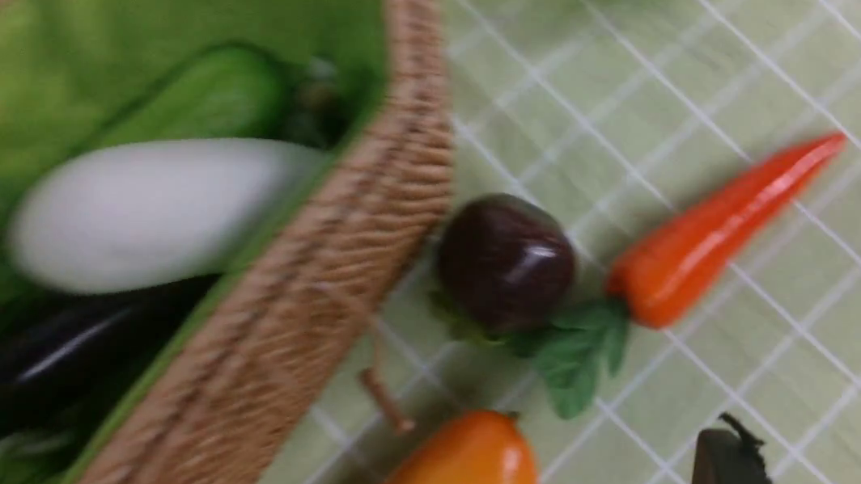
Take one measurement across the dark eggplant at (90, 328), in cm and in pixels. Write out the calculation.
Real size ≈ 3.3 cm
Opposite edges: (72, 301), (117, 368)
Apparent size = √((117 − 72)² + (368 − 301)²) = 81 px
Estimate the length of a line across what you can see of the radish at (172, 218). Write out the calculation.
Real size ≈ 5.2 cm
Opposite edges: (159, 140), (182, 278)
Apparent size = √((182 − 159)² + (278 − 140)²) = 140 px
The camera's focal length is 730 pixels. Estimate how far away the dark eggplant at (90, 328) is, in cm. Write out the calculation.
Distance = focal length × real size ÷ apparent size = 730 × 3.3 ÷ 81 = 29.7 cm
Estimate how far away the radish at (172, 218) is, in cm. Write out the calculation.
Distance = focal length × real size ÷ apparent size = 730 × 5.2 ÷ 140 = 27.1 cm
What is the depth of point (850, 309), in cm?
37.6
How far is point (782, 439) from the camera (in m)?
0.358
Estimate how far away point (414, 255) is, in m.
0.351
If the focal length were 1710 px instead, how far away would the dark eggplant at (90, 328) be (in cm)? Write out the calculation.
Distance = focal length × real size ÷ apparent size = 1710 × 3.3 ÷ 81 = 69.7 cm
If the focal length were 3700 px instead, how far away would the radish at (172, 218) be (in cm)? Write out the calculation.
Distance = focal length × real size ÷ apparent size = 3700 × 5.2 ÷ 140 = 137.4 cm
